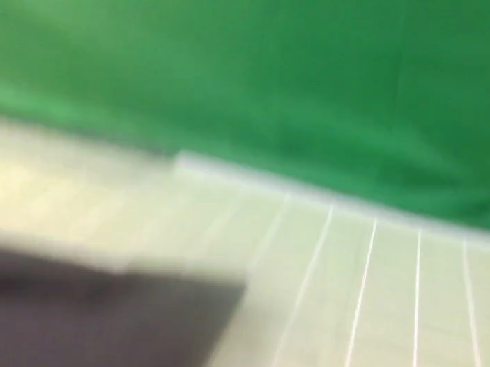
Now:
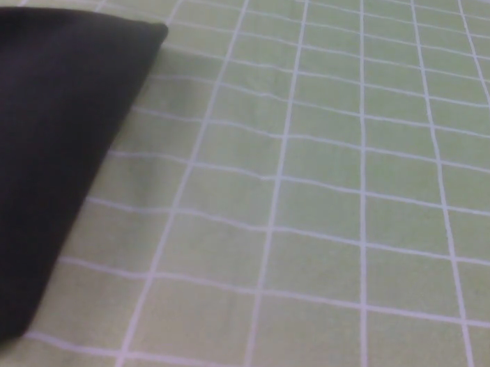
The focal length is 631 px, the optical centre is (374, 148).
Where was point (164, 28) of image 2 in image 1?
[243, 287]
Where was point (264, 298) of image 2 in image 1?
out of view
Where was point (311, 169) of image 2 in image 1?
out of view
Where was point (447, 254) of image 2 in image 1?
out of view
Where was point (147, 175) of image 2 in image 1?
out of view
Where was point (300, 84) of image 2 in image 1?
[358, 344]
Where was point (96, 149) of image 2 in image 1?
out of view
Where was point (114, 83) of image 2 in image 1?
[196, 339]
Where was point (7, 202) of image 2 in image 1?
out of view
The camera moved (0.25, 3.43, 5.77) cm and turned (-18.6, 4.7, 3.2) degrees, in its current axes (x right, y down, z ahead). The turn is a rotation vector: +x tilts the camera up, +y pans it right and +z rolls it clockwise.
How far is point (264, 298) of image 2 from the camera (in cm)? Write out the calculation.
In image 1: out of view, so can't triangulate
Depth ≈ 28.8 cm
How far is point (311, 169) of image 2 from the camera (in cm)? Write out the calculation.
In image 1: out of view, so can't triangulate
Depth ≈ 36.9 cm
